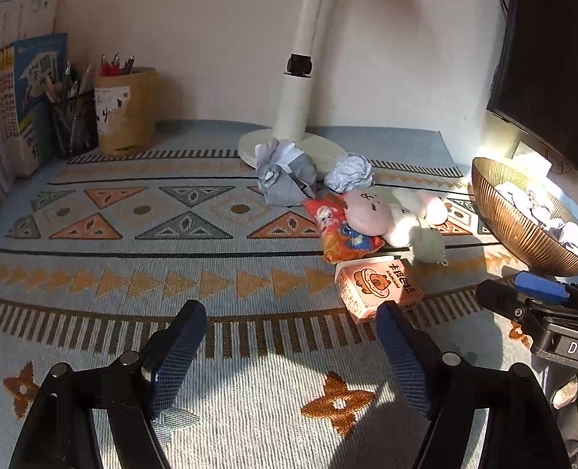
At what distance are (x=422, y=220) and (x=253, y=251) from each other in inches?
6.37

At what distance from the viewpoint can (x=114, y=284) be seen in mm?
164

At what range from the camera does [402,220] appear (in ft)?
0.688

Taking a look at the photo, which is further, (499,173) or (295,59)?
(499,173)

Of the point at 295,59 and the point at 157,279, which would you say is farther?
the point at 295,59

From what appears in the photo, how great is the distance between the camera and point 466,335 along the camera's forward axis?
0.563 ft

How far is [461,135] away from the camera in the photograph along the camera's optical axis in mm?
496

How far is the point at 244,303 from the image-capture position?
0.575ft

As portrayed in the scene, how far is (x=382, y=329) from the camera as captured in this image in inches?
3.88

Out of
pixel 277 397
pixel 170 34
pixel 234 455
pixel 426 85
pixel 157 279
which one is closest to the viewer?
pixel 234 455

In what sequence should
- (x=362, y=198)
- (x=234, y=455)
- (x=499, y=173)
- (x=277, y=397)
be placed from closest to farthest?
(x=234, y=455)
(x=277, y=397)
(x=362, y=198)
(x=499, y=173)

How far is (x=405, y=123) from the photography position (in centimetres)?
46.7

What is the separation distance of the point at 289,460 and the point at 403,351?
86 mm

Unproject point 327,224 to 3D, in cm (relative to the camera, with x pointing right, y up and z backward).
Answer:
(3.3, 0.8, -22.7)

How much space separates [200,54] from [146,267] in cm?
34.1

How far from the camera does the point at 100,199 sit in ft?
0.777

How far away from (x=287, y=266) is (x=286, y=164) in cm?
11.5

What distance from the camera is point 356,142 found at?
44.5 cm

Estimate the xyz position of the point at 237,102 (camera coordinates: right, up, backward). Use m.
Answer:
(-0.084, 0.216, -0.400)

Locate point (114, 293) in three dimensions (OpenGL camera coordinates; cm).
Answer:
(-12.3, -4.2, -15.9)

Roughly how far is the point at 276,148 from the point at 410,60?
0.346m

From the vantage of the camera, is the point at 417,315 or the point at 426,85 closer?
the point at 417,315

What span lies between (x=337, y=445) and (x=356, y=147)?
0.429m
